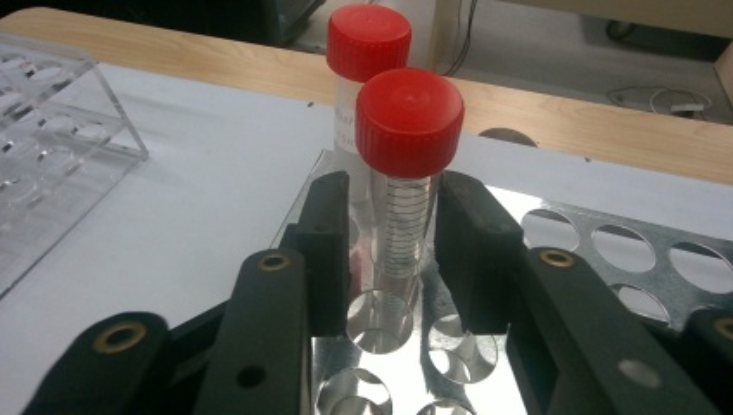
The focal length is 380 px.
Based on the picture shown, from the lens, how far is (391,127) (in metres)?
0.07

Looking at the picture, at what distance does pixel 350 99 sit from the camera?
0.10 meters

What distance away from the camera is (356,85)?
0.313 feet

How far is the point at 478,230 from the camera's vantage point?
7.8cm

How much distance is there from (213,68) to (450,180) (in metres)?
0.33

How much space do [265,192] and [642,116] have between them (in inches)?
12.47

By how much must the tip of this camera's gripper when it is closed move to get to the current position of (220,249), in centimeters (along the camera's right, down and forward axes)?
(-8.9, 1.4, 9.3)

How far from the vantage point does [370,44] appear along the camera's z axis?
0.09m

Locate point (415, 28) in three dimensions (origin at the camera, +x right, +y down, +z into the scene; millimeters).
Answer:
(247, -879, 1826)

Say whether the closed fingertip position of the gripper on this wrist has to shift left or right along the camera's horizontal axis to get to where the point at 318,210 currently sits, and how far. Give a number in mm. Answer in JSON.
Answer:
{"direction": "left", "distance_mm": 20}

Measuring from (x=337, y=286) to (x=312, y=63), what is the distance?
0.33 metres

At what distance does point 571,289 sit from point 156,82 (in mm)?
337

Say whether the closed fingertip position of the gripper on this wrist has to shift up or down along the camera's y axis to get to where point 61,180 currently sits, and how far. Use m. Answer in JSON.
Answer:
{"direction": "up", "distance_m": 0.023}

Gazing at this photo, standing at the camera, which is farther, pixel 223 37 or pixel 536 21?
pixel 536 21

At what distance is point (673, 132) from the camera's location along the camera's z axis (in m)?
0.30

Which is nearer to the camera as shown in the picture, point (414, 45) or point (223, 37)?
point (223, 37)

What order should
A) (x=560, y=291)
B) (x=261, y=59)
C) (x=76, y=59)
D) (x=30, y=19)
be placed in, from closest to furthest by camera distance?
(x=560, y=291), (x=76, y=59), (x=261, y=59), (x=30, y=19)

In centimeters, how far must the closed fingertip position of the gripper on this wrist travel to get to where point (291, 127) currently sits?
18.2

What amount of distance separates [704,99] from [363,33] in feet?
6.43

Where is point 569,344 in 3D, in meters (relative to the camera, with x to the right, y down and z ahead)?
(0.031, 0.021, 0.056)

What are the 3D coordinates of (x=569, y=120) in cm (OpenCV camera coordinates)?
(17.1, -7.4, 31.3)

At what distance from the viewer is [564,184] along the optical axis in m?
0.24

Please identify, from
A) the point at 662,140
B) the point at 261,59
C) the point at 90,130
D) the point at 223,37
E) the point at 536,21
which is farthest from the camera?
the point at 536,21

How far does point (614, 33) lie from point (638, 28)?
160 mm

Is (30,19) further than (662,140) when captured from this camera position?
Yes

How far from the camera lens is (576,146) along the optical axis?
11.51 inches

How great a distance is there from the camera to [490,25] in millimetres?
1830
